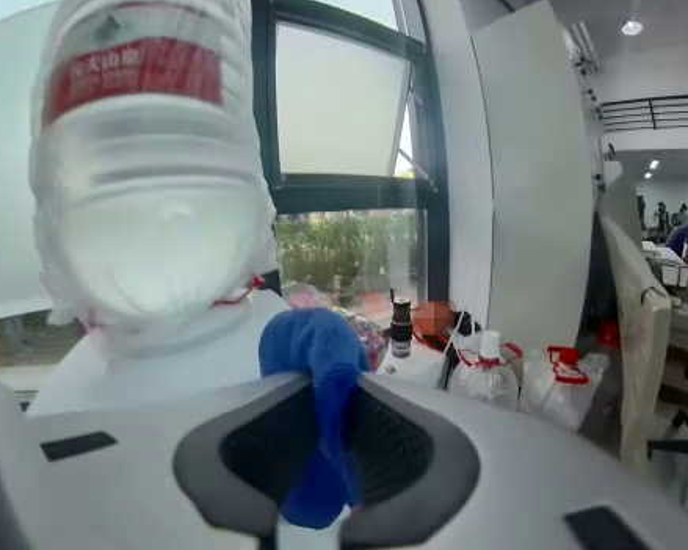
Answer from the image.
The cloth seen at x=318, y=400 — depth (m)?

0.092 m from the camera.

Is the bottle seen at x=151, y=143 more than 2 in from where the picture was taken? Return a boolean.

true

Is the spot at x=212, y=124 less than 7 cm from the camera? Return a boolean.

false

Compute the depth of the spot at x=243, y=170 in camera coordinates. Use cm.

It's 20.9 cm away.

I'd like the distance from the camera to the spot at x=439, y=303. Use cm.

Roughly 123.8 cm from the viewpoint.

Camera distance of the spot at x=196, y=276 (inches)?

Close to 7.5 in.

